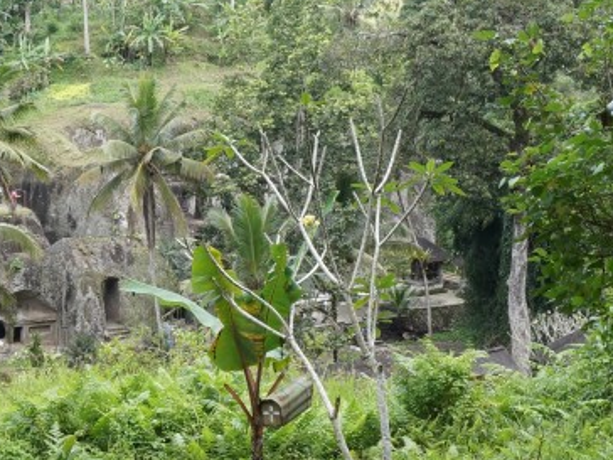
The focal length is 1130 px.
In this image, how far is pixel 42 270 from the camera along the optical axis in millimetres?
31683

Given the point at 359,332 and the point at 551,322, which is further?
the point at 551,322

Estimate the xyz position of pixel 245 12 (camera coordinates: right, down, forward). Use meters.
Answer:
(-1.97, -6.88, 35.71)

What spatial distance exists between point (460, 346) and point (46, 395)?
20314mm

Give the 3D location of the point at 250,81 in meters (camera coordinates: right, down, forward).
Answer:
(-1.40, -3.63, 27.64)

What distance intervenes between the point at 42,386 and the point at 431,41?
12946 millimetres

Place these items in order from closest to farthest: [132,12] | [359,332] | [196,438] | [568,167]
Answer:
[568,167] → [359,332] → [196,438] → [132,12]

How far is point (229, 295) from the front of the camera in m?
6.69

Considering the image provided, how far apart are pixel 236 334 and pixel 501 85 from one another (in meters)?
14.9

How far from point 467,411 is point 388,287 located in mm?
2591

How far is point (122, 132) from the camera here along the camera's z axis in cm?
2708

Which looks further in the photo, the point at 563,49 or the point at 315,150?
the point at 563,49

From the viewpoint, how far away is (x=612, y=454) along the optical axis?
286 inches

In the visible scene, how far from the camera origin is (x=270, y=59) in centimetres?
2652

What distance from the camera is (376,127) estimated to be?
23777mm

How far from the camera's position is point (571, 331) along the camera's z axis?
27071 millimetres

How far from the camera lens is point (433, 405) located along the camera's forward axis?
31.3ft

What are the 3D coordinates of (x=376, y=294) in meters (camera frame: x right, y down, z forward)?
(0.41, 0.38, 6.81)

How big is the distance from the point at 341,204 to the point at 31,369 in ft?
24.1

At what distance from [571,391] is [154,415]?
11.7ft

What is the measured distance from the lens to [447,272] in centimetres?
3627

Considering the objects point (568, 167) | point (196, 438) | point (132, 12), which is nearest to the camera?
point (568, 167)

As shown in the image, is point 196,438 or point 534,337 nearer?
point 196,438
